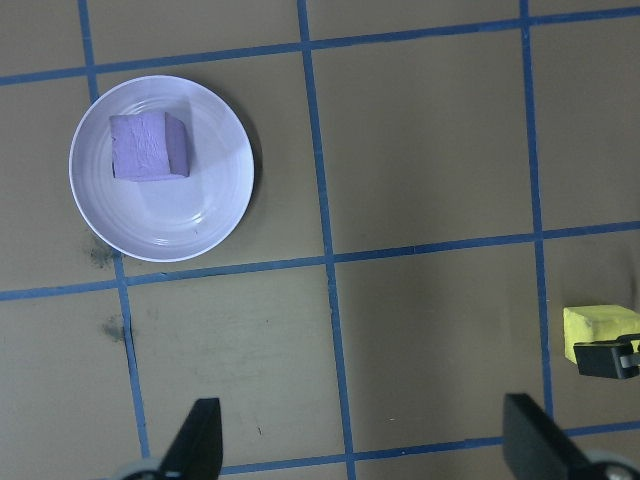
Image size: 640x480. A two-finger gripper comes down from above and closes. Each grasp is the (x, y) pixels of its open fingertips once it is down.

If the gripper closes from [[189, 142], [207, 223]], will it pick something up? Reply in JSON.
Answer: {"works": false, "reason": "slips"}

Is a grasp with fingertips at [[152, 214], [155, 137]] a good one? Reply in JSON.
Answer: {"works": false, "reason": "finger_hits_object"}

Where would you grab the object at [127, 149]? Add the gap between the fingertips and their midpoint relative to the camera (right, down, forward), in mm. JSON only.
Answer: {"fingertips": [[127, 183], [179, 115]], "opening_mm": 90, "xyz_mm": [-179, -91, 481]}

